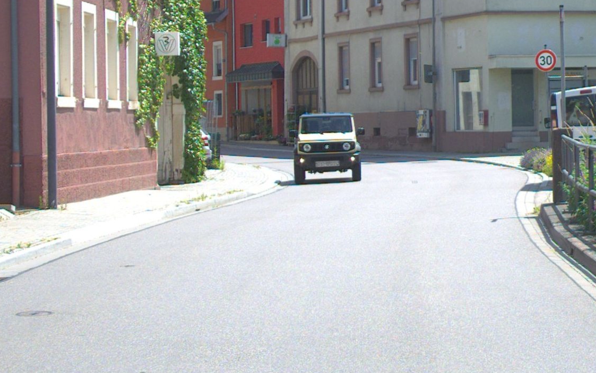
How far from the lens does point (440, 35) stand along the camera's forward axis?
67.0 meters

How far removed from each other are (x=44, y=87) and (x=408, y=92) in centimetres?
4172

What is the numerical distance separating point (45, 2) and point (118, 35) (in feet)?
15.6

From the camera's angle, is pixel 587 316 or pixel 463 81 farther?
pixel 463 81

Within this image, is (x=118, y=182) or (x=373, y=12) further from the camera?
(x=373, y=12)

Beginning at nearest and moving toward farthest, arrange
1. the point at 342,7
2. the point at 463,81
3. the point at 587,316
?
the point at 587,316 → the point at 463,81 → the point at 342,7

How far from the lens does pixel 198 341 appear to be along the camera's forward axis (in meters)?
12.2

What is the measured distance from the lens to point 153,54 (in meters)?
37.6

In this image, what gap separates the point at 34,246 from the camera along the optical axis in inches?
812

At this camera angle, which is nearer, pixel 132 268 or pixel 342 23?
pixel 132 268

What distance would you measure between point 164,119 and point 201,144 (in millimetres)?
4938

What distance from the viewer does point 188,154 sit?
143 ft

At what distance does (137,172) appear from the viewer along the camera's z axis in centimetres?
3562

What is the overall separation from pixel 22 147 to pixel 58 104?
89cm

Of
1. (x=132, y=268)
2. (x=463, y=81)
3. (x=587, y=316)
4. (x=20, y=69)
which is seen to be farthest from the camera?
(x=463, y=81)

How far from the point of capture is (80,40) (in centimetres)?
3134

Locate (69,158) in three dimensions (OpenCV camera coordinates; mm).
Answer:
(-3626, -443, 29135)

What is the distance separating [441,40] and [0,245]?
47.4 metres

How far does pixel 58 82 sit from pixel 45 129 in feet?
2.56

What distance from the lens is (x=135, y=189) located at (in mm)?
35398

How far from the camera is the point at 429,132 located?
6834 centimetres

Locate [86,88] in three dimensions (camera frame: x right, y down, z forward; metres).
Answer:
(-3.62, -1.67, 31.36)

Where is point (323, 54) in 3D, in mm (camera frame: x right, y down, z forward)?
(1120, -5746, 79797)
